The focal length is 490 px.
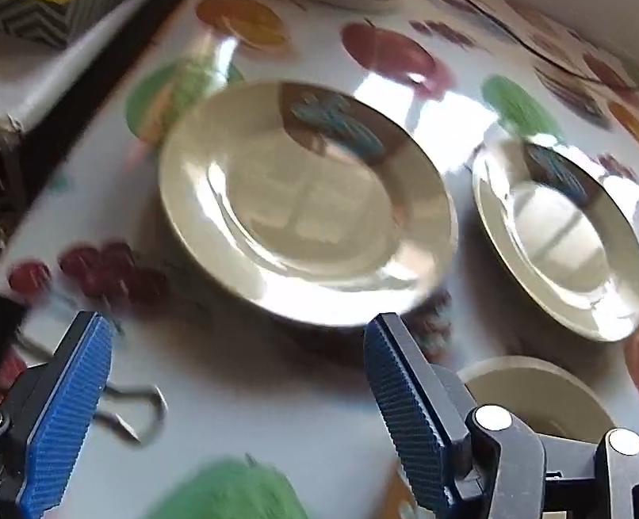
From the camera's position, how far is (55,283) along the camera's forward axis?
0.594 ft

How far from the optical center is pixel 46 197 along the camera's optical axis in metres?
0.20

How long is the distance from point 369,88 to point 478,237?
0.13m

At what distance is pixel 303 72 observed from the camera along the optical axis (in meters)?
0.31

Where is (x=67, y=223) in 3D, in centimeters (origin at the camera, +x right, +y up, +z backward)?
(-11.2, 1.4, -19.7)

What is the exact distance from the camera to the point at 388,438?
193 millimetres

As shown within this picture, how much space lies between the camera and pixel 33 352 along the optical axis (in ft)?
0.54

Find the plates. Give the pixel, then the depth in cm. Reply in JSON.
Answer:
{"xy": [300, 211], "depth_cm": 23.4}

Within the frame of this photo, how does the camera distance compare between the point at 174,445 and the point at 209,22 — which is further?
the point at 209,22

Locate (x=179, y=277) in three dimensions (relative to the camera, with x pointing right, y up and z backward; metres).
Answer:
(-0.059, -0.008, -0.202)

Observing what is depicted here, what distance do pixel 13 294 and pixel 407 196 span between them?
0.640 feet

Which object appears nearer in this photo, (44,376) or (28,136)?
(44,376)

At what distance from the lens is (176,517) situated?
0.495ft

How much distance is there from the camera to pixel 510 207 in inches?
11.13

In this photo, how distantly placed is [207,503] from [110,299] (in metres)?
0.09

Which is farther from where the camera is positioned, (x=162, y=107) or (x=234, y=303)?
(x=162, y=107)

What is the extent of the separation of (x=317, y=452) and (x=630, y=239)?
0.26m

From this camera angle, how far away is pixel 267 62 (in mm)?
302
